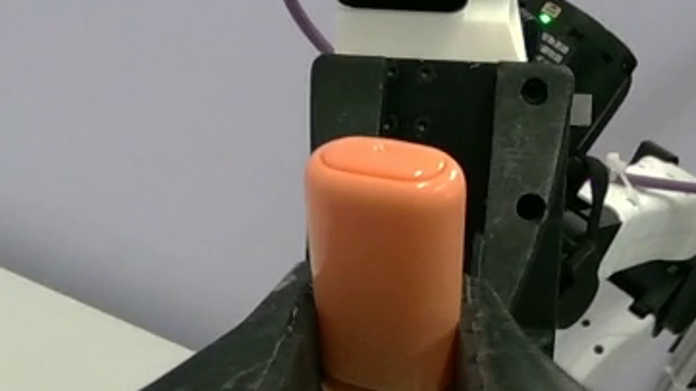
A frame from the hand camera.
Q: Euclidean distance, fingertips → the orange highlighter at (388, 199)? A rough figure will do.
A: Approx. 2 inches
